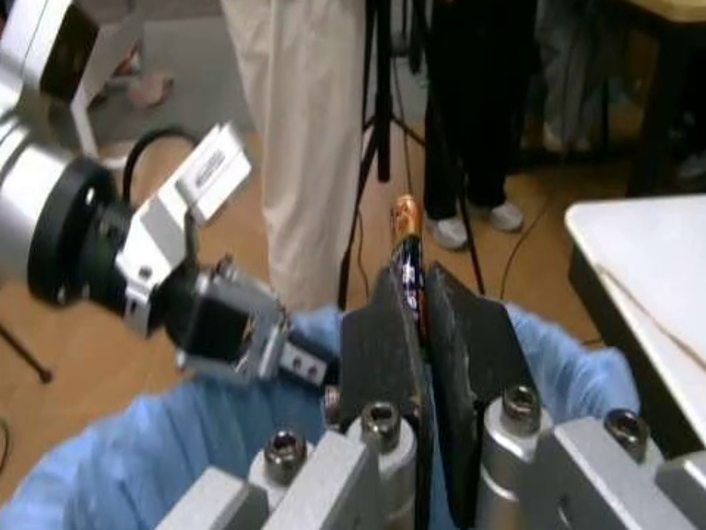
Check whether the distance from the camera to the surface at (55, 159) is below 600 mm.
yep

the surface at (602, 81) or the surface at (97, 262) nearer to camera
The surface at (97, 262) is closer to the camera.

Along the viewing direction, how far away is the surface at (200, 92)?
3142 mm from the camera.

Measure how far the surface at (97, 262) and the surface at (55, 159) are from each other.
Estimated: 45 mm.

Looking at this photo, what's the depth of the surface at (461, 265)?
Estimated at 1770 mm.

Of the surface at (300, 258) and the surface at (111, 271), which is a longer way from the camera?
Farther: the surface at (300, 258)

